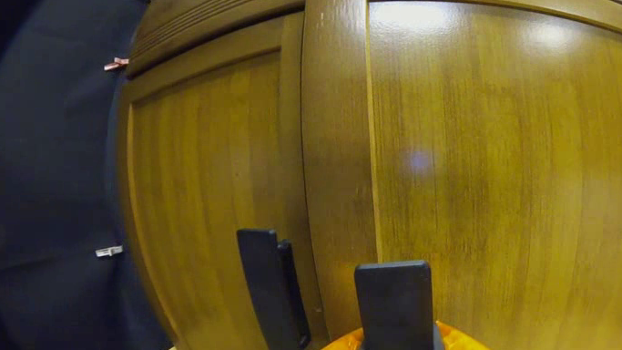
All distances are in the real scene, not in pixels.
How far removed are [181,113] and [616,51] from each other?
342mm

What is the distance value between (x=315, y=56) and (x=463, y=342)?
0.18 m

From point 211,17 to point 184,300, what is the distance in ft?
1.03

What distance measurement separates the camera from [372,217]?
0.15 meters

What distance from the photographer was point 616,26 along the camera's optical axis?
0.09m

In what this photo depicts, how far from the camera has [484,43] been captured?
13.0cm

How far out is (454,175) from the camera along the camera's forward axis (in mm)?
145

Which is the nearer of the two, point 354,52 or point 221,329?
point 354,52

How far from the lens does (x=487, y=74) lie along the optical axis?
5.25 inches

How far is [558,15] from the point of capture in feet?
0.35

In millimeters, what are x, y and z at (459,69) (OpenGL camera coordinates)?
(78, 69, -138)

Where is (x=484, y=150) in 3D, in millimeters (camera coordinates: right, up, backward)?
(94, 17, -139)

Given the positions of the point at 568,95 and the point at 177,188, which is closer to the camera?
the point at 568,95

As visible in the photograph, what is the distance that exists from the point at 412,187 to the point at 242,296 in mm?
185

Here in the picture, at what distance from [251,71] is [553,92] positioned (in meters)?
0.21

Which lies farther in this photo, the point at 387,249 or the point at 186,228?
the point at 186,228

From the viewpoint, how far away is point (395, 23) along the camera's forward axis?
0.475ft

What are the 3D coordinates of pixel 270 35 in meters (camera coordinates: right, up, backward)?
(-0.039, 0.119, -0.200)

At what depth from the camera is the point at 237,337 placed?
254 mm

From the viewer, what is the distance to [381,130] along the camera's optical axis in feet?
0.50

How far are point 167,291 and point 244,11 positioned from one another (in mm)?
322
